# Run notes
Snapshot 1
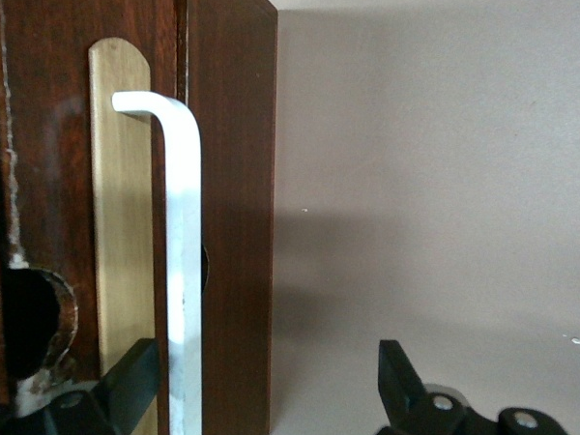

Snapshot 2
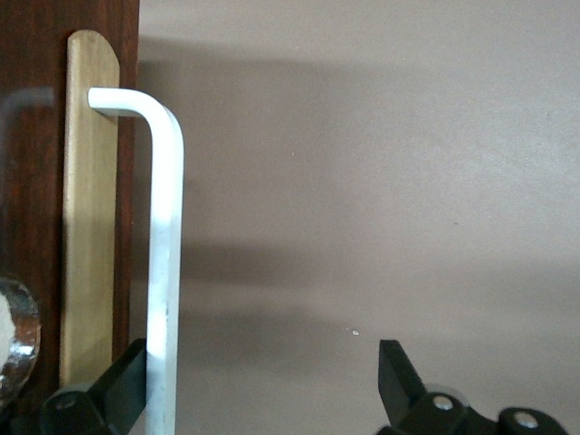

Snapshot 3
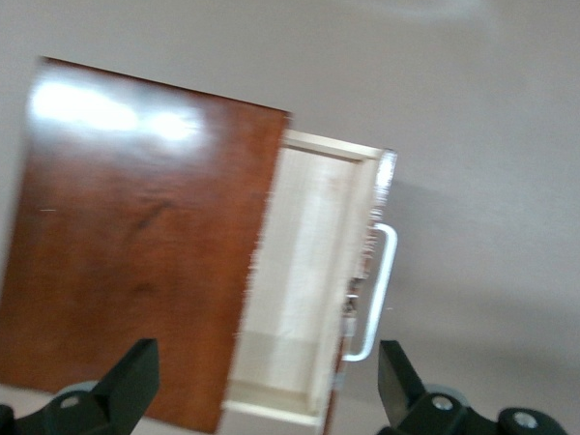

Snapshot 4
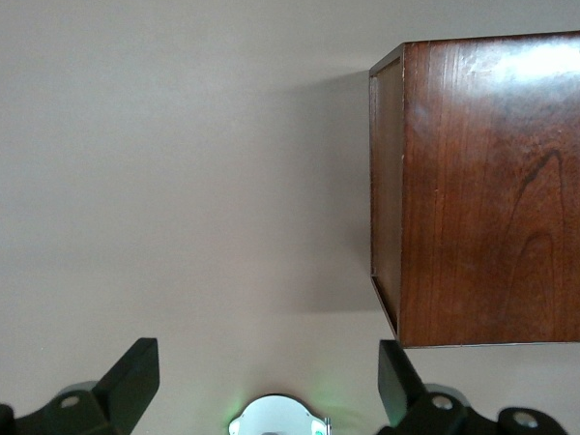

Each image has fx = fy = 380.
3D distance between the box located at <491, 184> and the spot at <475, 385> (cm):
49
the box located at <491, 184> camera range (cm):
40
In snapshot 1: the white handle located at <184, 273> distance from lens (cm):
14
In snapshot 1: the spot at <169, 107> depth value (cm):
13
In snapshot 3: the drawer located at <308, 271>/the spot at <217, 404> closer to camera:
spot at <217, 404>
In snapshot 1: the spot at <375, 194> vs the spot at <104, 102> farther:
spot at <375, 194>
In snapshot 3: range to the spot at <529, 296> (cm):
58
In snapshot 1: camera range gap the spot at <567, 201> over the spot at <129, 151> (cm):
7
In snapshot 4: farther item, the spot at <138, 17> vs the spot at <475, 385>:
spot at <475, 385>
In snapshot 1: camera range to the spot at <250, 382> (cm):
28
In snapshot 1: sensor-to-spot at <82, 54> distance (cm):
13
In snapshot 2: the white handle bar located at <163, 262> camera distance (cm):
13
